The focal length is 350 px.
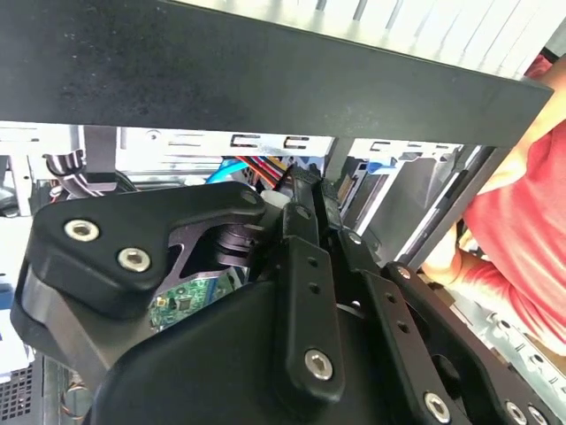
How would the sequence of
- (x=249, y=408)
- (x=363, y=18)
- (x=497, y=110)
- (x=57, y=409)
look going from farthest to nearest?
(x=57, y=409) > (x=363, y=18) > (x=497, y=110) > (x=249, y=408)

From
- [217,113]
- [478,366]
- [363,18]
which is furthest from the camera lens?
[363,18]

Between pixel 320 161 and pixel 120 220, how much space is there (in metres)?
0.107

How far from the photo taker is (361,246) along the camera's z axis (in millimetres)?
129

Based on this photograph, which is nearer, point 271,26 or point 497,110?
point 271,26

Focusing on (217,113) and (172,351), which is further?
(217,113)

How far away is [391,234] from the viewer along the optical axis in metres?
0.279

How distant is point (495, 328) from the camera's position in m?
2.289

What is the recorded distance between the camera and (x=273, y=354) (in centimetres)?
6.9

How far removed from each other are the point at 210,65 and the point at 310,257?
63 millimetres

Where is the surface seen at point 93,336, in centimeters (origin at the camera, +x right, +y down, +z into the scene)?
(-3.5, 2.4, 6.5)

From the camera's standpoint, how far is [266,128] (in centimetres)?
12.6

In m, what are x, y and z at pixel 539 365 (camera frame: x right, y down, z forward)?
(1.538, 0.925, 2.062)

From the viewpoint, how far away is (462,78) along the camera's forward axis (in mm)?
153

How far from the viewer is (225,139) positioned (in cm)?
12.8

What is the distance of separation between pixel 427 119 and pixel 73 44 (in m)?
0.141

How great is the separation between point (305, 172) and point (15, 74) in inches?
4.21

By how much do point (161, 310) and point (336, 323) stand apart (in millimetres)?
411

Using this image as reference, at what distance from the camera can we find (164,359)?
61 millimetres

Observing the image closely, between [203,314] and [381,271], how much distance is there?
7.3cm

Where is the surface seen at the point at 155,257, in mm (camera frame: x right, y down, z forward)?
(-28, 10, 76)

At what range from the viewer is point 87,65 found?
3.51 inches

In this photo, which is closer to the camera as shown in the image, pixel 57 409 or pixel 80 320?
pixel 80 320
